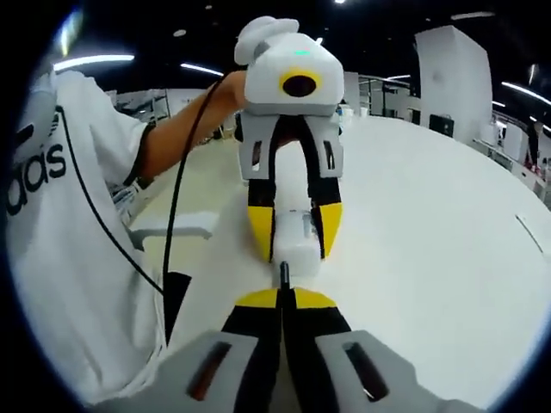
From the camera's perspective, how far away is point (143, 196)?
1709 millimetres

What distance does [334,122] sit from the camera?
151mm

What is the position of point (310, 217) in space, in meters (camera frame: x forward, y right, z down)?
(0.163, 0.023, 0.006)

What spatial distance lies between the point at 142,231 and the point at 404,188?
23.11 inches

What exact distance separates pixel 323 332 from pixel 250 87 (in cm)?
15.7

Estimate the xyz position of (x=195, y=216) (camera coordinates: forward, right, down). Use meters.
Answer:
(0.371, -0.201, 0.012)

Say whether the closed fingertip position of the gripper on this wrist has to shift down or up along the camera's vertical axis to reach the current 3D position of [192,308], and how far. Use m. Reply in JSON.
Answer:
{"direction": "down", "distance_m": 0.026}

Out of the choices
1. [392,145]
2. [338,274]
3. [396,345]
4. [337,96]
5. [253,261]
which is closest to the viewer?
[396,345]

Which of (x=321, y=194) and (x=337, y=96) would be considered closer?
(x=337, y=96)

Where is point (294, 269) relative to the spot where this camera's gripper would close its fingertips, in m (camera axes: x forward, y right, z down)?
(0.017, -0.003, -0.007)

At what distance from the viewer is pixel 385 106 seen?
17.400 feet

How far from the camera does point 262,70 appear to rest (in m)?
0.099

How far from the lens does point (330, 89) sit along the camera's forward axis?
0.110 m

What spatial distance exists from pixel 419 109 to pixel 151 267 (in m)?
3.932

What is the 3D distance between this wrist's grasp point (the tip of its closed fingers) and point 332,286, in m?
0.028

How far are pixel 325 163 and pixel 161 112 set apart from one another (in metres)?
5.361

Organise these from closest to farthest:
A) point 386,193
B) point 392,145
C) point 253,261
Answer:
point 253,261 < point 386,193 < point 392,145

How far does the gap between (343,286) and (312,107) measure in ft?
0.486

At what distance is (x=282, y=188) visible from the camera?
0.282 metres

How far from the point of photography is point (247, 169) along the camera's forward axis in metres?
0.148

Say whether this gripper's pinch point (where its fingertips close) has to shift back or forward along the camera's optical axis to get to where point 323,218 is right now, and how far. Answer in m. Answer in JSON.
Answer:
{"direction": "forward", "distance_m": 0.024}

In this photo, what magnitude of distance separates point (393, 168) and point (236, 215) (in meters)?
0.319

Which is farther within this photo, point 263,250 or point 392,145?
point 392,145

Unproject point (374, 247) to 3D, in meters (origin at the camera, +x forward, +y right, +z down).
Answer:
(0.162, 0.088, 0.036)

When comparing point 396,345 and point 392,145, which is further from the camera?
point 392,145

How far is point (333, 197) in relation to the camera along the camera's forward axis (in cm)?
15.2

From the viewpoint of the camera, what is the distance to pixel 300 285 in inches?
5.45
